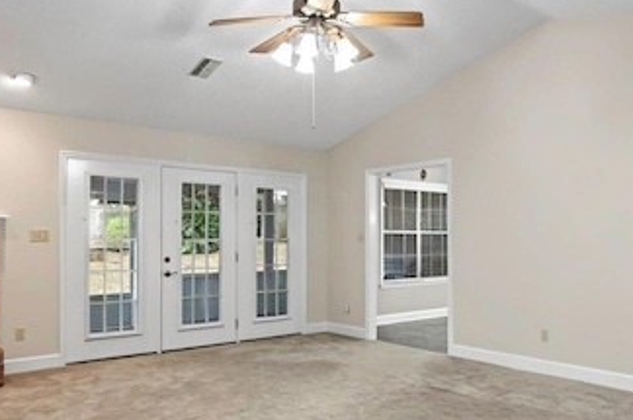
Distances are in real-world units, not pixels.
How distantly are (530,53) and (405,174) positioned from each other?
359 cm

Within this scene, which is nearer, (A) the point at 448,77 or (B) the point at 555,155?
(B) the point at 555,155

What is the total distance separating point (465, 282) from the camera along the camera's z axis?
18.7ft

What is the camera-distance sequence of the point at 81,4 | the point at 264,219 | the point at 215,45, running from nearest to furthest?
1. the point at 81,4
2. the point at 215,45
3. the point at 264,219

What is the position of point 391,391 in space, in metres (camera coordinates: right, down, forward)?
(0.63, 1.51, 4.46)

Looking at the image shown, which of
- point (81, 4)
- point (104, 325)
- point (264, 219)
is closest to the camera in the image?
point (81, 4)

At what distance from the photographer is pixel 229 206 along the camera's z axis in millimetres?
6737

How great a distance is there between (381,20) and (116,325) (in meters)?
4.30

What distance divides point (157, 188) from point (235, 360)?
2.05 metres

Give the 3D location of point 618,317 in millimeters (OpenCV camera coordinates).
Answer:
(2572, 918, 4512)

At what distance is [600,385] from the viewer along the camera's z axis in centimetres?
454

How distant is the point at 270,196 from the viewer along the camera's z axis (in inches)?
282

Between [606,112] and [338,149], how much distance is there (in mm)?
3516

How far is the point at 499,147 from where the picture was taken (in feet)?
18.0

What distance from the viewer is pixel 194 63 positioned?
507cm

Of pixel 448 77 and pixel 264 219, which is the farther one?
pixel 264 219

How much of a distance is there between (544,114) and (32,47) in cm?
434

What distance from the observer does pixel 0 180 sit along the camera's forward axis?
5.35 meters

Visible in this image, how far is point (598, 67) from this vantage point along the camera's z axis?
4739 mm

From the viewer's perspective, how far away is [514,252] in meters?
5.29

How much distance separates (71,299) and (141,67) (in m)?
2.38

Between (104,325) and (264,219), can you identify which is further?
(264,219)

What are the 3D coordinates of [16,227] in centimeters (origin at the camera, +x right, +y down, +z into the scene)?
(-279, 19, 539)
